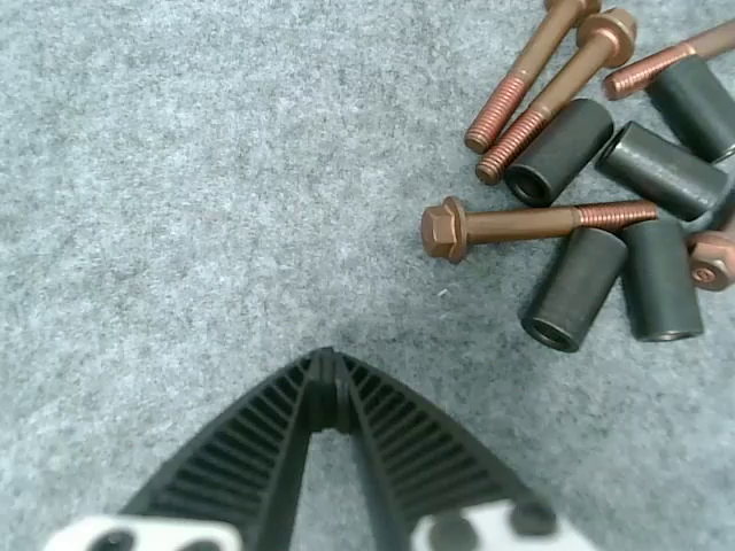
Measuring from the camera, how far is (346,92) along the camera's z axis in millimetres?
181

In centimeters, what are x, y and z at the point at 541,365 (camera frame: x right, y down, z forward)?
(5.3, 2.7, 15.6)

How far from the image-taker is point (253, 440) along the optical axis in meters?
0.10

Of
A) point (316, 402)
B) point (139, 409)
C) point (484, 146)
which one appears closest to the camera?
point (316, 402)

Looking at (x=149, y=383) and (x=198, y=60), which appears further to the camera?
(x=198, y=60)

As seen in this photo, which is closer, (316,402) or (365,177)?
(316,402)

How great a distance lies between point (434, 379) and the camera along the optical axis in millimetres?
154

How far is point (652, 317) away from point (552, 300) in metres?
0.03

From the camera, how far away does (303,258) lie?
16.4 centimetres

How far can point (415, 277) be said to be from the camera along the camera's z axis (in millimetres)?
163

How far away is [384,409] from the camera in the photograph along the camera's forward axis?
0.10m

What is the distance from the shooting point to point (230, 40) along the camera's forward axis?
186 millimetres

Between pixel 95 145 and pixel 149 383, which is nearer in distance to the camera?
pixel 149 383

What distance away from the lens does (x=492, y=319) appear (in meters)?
0.16

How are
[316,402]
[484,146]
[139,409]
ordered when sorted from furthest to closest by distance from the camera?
[484,146], [139,409], [316,402]

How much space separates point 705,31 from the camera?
18.4 cm

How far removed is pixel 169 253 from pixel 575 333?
0.12m

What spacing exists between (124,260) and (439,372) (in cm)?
10.3

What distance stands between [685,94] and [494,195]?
0.07 meters

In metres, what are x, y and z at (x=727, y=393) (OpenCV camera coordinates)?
(0.109, 0.035, 0.156)

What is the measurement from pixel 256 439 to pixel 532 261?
10.6 centimetres

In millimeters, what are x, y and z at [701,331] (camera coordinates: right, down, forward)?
(94, 15, 146)

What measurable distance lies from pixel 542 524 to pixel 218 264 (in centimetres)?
12.0
